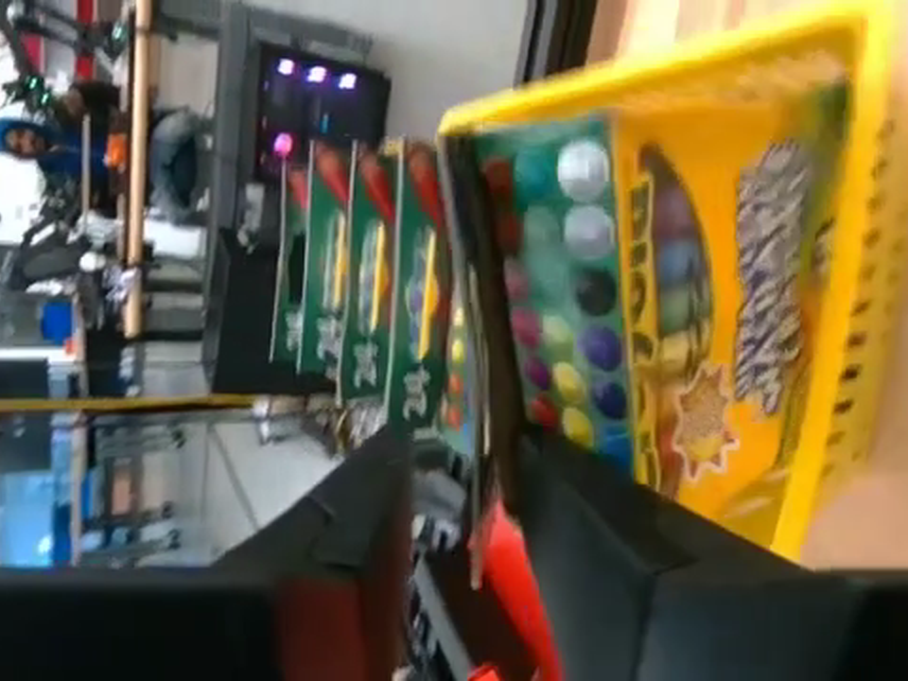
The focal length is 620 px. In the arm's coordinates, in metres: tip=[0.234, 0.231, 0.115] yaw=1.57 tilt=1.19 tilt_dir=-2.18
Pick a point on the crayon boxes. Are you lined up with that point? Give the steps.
Crayon boxes: pixel (419, 294)
Spot straight below the gripper: (468, 452)
Gap right in the image ≈ -0.001 m
Gap up in the image ≈ 0.029 m
Image right, in the arm's axes = (cos(yaw), sin(yaw)) = (cos(1.57), sin(1.57)) = (0.001, 1.000)
Image up, in the arm's axes = (-sin(yaw), cos(yaw)) = (-1.000, 0.001)
Move = gap right * image right + gap up * image up = -0.001 * (0.001, 1.000) + 0.029 * (-1.000, 0.001) = (-0.029, -0.001) m
New position = tip + move = (0.234, 0.231) + (-0.029, -0.001) = (0.205, 0.230) m
Distance to move = sqrt((-0.029)^2 + (-0.001)^2) = 0.029 m
Lined up (within 0.02 m)? 0.029 >= 0.02, so no
